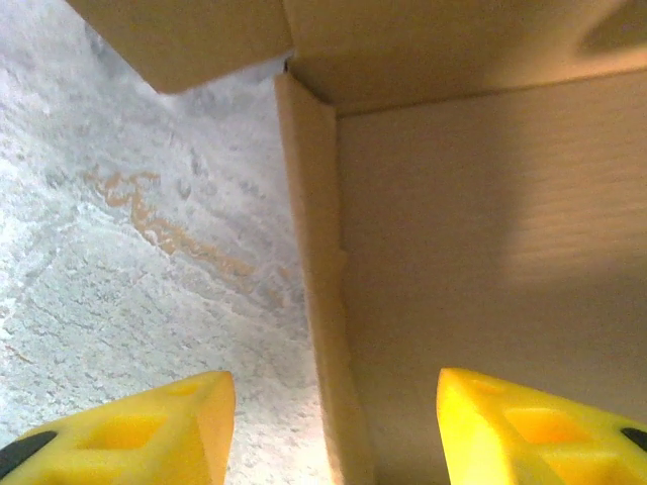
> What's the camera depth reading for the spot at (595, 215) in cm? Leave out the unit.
14.1
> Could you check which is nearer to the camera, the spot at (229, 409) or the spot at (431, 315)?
spot at (229, 409)
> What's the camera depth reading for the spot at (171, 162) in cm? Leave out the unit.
14.5
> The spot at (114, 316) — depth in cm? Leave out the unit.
14.1
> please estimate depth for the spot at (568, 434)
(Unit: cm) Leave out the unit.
6.6
